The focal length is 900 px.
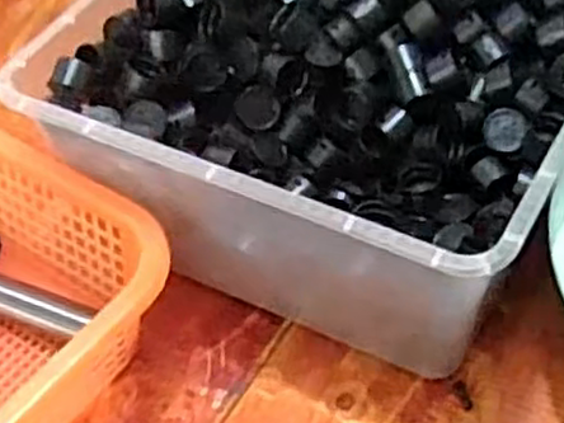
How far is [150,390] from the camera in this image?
52.9cm

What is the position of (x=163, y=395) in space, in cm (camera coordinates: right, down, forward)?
(-6.9, 10.9, 52.7)

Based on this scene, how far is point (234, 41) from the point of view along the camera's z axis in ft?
1.787

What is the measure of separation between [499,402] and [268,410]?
133mm

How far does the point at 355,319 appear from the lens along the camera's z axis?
1.680 feet

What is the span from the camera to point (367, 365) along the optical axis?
532 millimetres

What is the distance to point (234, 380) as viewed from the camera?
53.1 cm

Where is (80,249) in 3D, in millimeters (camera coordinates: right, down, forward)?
(-120, 24, 548)

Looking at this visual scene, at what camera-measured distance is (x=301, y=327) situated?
0.553 m

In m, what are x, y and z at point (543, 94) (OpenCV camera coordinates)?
(0.151, -0.066, 0.520)

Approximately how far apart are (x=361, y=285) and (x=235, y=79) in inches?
5.81

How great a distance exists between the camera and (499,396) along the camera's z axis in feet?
1.663

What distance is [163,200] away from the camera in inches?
19.92

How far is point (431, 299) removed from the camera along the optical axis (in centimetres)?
45.0
